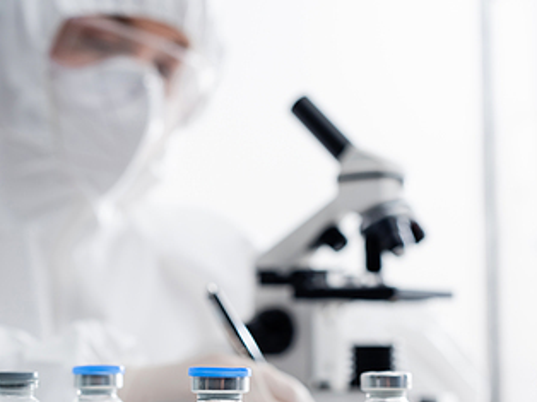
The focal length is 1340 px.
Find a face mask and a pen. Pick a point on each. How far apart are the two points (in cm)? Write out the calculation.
Face mask: pixel (106, 122), depth: about 110.9 cm
Pen: pixel (238, 332), depth: about 76.3 cm
Gap in the image plane: about 18.9 cm
Depth gap = 110.9 - 76.3 = 34.6 cm
Total distance = sqrt(gap in the image plane^2 + depth gap^2) = sqrt(18.9^2 + 34.6^2) = 39.4 cm
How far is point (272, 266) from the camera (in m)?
0.901
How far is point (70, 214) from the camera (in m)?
1.182
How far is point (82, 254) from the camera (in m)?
1.224
